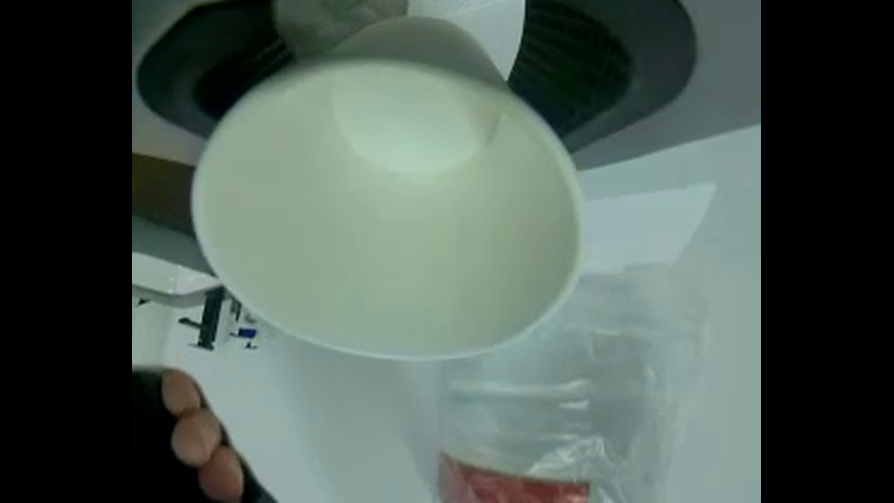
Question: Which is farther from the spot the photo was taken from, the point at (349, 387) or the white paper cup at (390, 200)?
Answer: point at (349, 387)

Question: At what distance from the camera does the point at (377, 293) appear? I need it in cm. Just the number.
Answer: 9.5

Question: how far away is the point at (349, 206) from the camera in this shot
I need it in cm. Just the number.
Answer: 10.2

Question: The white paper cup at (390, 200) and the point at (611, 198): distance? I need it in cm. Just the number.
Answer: 19.5

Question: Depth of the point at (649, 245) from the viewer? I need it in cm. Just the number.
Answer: 29.2

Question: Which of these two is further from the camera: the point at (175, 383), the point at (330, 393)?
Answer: point at (330, 393)

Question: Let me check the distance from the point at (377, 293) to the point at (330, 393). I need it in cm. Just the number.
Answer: 59.9

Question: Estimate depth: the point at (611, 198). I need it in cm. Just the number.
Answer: 23.8

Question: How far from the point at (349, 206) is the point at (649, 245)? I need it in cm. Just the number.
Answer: 29.6

